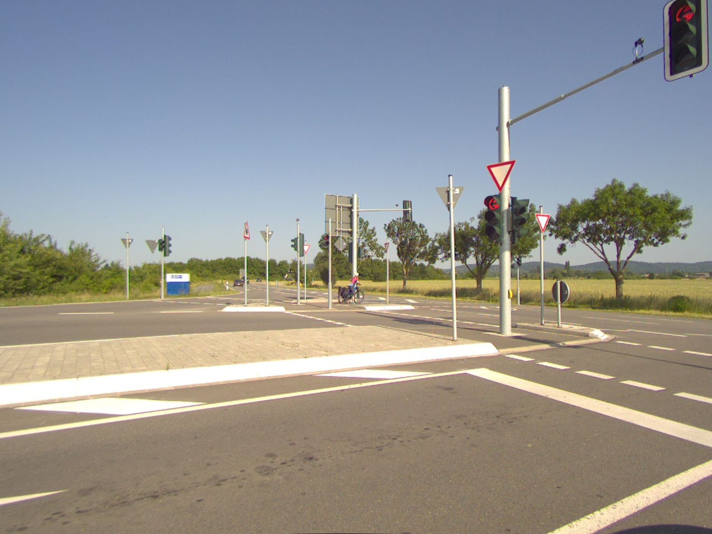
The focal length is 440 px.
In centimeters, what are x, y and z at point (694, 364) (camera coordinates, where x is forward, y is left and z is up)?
(753, -570, -158)

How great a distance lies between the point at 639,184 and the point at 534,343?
2932 cm

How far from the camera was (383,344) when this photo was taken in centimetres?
786

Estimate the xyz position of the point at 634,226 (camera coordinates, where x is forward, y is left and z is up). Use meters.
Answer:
(36.16, -22.48, 3.14)

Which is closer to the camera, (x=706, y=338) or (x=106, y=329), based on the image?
(x=106, y=329)

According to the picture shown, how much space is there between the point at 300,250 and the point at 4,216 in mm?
20536

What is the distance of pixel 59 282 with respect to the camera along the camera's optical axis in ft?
103

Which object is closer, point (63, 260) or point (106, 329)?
point (106, 329)

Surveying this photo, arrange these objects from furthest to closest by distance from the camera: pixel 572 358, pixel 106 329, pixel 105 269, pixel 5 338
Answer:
1. pixel 105 269
2. pixel 106 329
3. pixel 5 338
4. pixel 572 358

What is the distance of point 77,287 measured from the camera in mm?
33413

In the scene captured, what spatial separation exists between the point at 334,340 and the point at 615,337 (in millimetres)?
7030

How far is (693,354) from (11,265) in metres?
33.7

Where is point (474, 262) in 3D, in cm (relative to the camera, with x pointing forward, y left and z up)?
(4698, -1252, 43)

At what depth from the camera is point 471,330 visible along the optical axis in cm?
1098

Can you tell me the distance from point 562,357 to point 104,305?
47.8 ft

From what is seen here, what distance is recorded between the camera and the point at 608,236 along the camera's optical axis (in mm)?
38366

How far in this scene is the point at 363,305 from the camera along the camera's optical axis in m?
20.0

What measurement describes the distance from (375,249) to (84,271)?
46.2 m

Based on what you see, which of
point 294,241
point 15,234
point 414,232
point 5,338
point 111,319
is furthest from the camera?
point 414,232

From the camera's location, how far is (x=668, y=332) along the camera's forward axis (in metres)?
12.0

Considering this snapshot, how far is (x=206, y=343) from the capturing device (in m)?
7.54

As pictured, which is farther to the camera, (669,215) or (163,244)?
(669,215)

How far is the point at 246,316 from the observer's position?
13988 millimetres
